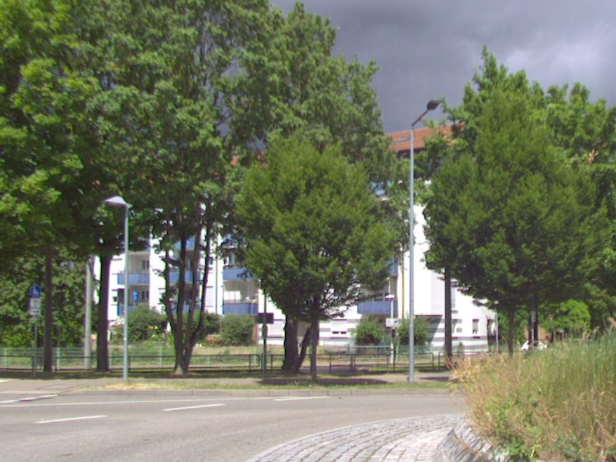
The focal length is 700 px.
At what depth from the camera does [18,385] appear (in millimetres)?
21758

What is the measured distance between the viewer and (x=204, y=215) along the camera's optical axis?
26.1 meters

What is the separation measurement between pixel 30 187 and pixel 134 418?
10.3 meters

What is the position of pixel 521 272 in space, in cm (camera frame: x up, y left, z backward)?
(-116, -621, -1983)

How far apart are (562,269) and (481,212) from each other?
2.84 m

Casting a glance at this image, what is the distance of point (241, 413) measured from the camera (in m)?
14.2

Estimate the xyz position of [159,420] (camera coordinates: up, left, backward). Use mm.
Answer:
(-3347, 2656, -12866)

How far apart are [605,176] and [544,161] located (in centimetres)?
878

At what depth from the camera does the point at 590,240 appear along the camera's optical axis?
20.1 m

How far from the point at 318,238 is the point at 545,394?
43.9ft

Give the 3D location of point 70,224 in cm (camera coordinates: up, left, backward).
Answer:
(15, 709, -2228)

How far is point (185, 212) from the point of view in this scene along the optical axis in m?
25.2

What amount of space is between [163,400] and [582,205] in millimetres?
13437

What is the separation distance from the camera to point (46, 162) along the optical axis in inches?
940

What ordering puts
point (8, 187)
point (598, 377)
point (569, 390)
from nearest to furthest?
point (598, 377) < point (569, 390) < point (8, 187)

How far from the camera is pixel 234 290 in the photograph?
5754cm

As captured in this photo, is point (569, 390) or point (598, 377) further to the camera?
point (569, 390)

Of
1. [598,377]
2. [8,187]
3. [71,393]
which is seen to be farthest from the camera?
[8,187]

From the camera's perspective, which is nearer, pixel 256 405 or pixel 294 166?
pixel 256 405

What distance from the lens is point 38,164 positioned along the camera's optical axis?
2604cm

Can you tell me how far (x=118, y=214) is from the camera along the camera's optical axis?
874 inches

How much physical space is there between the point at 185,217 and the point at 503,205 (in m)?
11.0

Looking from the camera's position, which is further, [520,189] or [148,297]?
[148,297]
